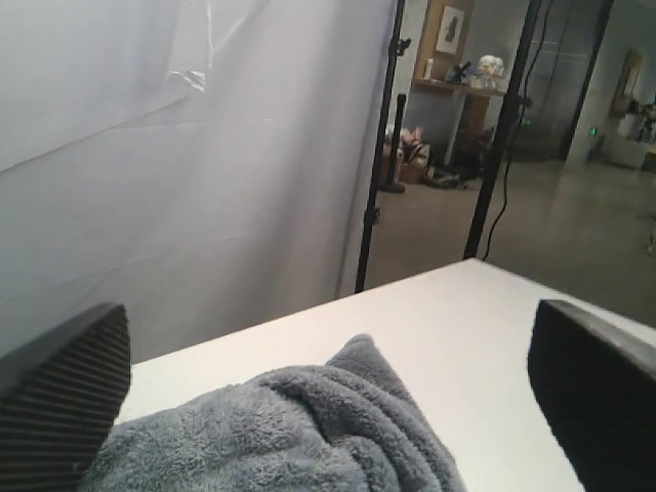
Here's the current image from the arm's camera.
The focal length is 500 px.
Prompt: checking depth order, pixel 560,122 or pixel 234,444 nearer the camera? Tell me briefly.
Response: Looks like pixel 234,444.

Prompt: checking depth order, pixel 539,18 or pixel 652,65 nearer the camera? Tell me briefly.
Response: Looks like pixel 539,18.

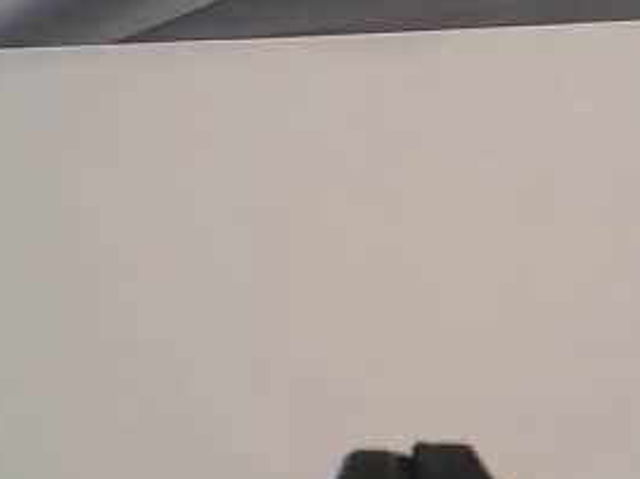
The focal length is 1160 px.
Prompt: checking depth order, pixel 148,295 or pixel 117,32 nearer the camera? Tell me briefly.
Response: Looks like pixel 148,295.

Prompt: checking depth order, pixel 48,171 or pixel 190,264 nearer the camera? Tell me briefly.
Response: Looks like pixel 190,264.

